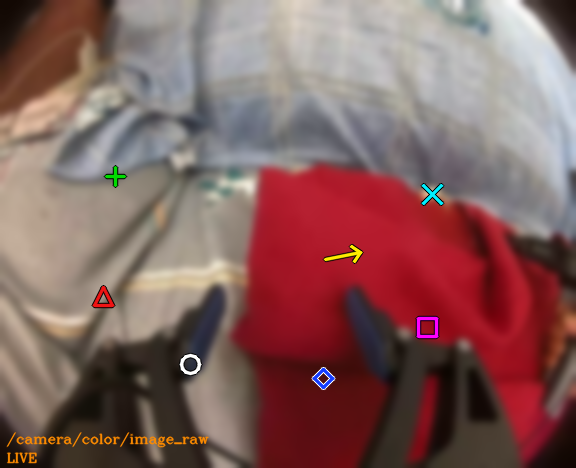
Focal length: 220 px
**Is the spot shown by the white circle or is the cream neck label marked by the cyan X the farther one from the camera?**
the cream neck label marked by the cyan X

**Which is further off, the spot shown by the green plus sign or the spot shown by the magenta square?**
the spot shown by the green plus sign

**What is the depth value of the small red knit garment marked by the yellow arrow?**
about 5.5 in

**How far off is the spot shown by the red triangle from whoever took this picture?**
about 5.1 in

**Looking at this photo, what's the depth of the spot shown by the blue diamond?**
about 4.1 in

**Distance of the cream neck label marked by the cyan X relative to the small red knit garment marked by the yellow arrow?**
about 6.5 in

